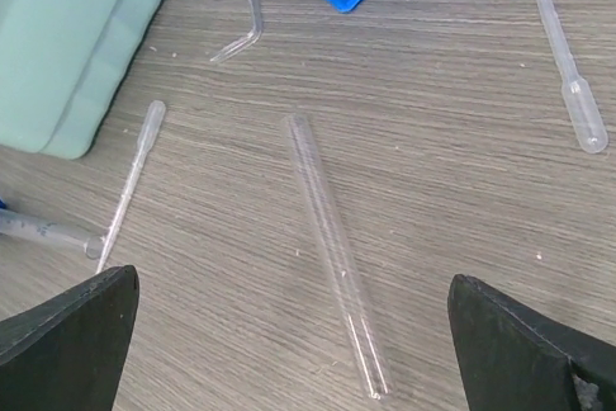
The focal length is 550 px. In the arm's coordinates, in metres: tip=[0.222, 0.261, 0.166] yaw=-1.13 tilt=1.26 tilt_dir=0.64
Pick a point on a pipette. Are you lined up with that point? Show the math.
Pipette: pixel (558, 45)
Going straight down, the gripper lands at: (459, 340)
Error right in the picture ≈ 0.067 m
Error up in the picture ≈ 0.141 m
Picture right, in the arm's axes = (cos(yaw), sin(yaw)) = (cos(-1.13), sin(-1.13)) = (0.427, -0.904)
Picture up, in the arm's axes = (-sin(yaw), cos(yaw)) = (0.904, 0.427)
Move = error right × picture right + error up × picture up = 0.067 × (0.427, -0.904) + 0.141 × (0.904, 0.427) = (0.156, 0.000) m
New position = tip + move = (0.222, 0.261) + (0.156, 0.000) = (0.378, 0.261) m
Distance to move = √(0.156² + 0.000²) = 0.156 m
Lined up (within 0.02 m)? 0.156 ≥ 0.02, so no
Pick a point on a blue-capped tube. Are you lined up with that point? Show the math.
Blue-capped tube: pixel (0, 220)
Going straight down, the gripper lands at: (459, 340)
Error right in the picture ≈ -0.372 m
Error up in the picture ≈ 0.118 m
Picture right, in the arm's axes = (cos(yaw), sin(yaw)) = (cos(-1.13), sin(-1.13)) = (0.427, -0.904)
Picture up, in the arm's axes = (-sin(yaw), cos(yaw)) = (0.904, 0.427)
Move = error right × picture right + error up × picture up = -0.372 × (0.427, -0.904) + 0.118 × (0.904, 0.427) = (-0.052, 0.387) m
New position = tip + move = (0.222, 0.261) + (-0.052, 0.387) = (0.170, 0.648) m
Distance to move = √((-0.052)² + 0.387²) = 0.390 m
Lined up (within 0.02 m)? 0.390 ≥ 0.02, so no
